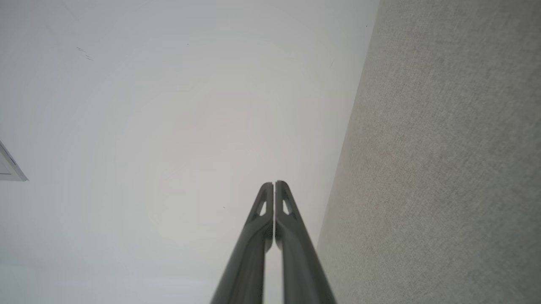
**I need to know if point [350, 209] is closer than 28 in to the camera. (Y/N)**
Y.

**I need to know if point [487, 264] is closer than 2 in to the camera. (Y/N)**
N.

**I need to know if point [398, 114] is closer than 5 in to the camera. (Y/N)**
N.

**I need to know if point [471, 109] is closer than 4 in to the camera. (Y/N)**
N.

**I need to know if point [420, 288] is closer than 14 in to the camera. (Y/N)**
Y.

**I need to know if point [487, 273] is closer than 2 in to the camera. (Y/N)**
N.

